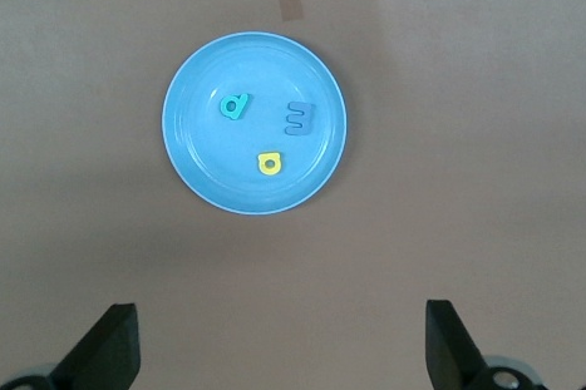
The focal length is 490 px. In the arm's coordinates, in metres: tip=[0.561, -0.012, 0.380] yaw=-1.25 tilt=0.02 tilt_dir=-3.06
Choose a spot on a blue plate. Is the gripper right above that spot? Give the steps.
Blue plate: pixel (254, 108)
Going straight down, the gripper lands at: (308, 145)
Error right in the picture ≈ -0.059 m
Error up in the picture ≈ 0.043 m
Picture right, in the arm's axes = (cos(yaw), sin(yaw)) = (cos(-1.25), sin(-1.25)) = (0.315, -0.949)
Picture up, in the arm's axes = (-sin(yaw), cos(yaw)) = (0.949, 0.315)
Move = error right * picture right + error up * picture up = -0.059 * (0.315, -0.949) + 0.043 * (0.949, 0.315) = (0.022, 0.070) m
Target = tip + move = (0.561, -0.012) + (0.022, 0.070) = (0.583, 0.058) m
Length of the move = sqrt(0.022^2 + 0.070^2) = 0.073 m
Lined up (within 0.02 m)? 0.073 >= 0.02, so no
